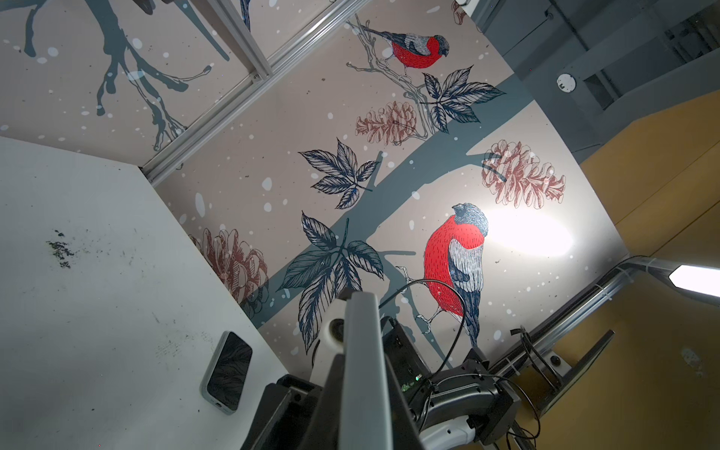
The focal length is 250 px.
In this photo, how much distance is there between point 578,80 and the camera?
1870mm

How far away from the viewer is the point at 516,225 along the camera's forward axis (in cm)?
69.5

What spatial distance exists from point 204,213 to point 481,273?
0.799 meters

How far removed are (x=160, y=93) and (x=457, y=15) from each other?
76.2 centimetres

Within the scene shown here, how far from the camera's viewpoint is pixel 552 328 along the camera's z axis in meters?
0.699

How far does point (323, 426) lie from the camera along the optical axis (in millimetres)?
62

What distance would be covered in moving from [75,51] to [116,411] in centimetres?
51.3

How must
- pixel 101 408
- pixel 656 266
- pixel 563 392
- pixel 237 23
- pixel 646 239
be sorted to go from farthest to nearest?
1. pixel 646 239
2. pixel 656 266
3. pixel 563 392
4. pixel 237 23
5. pixel 101 408

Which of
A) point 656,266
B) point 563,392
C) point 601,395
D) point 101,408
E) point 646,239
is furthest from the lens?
point 646,239

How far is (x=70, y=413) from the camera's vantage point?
28.5 cm

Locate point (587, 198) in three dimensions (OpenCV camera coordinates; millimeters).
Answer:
(623, -54, 689)

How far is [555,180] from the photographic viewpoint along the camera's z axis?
68.4 centimetres

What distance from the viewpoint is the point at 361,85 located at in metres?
0.701

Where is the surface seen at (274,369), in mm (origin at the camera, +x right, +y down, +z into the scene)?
(-207, 346, 626)

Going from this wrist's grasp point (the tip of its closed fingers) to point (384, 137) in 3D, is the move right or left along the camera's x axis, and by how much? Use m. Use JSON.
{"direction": "right", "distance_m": 0.072}

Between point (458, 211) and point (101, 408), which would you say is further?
point (458, 211)

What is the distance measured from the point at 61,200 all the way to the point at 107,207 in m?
0.073

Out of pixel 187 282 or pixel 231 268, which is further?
pixel 231 268

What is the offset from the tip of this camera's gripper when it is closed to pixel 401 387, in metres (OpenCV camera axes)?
(0.047, 0.119, 0.181)

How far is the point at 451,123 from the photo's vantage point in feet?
2.246

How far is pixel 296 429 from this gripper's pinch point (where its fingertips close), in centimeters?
17.2

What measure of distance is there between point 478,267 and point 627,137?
1.489m

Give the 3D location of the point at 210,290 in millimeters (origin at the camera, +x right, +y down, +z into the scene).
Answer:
(-354, 160, 606)

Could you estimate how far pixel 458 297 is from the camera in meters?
0.709

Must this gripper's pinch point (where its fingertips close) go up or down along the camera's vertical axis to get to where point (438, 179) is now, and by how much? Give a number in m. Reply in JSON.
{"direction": "up", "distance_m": 0.153}

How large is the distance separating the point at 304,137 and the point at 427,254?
45.8cm

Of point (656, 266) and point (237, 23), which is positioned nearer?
point (237, 23)
